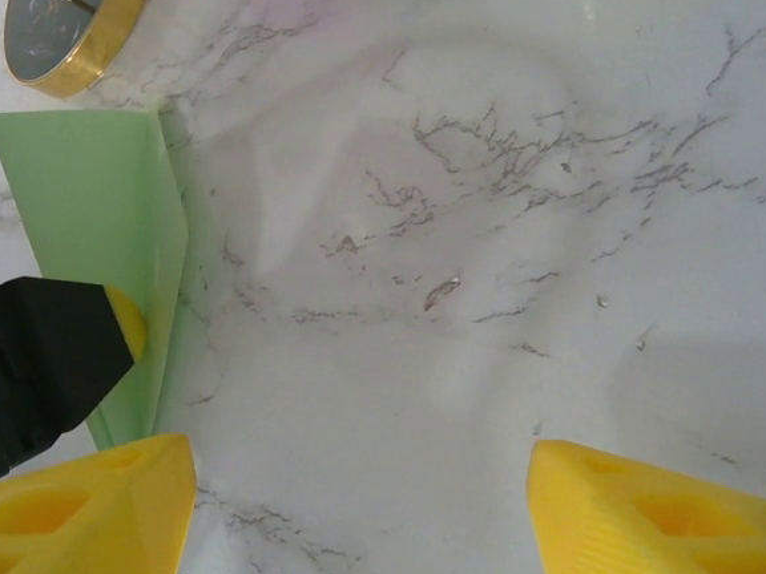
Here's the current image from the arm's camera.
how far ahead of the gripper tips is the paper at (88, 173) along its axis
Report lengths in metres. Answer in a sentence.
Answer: The remaining forward travel before the fingers are even with the paper at (88, 173) is 0.172 m.
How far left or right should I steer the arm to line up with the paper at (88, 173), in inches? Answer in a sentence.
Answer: The side offset from the fingertips to the paper at (88, 173) works out to 5.2 in to the left.
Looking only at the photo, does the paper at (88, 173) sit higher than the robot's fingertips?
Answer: Yes.
